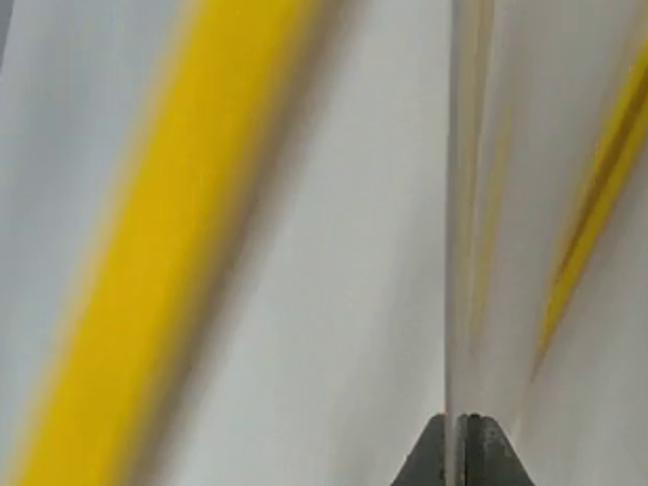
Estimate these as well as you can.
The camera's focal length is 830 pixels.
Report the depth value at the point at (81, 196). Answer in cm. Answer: roughly 71.0 cm
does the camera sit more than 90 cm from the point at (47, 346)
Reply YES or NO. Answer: NO
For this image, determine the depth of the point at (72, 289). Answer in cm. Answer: roughly 70.0 cm
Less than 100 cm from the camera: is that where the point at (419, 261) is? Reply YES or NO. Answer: YES
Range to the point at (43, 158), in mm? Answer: roughly 750 mm
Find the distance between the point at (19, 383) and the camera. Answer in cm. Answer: roughly 72.2 cm
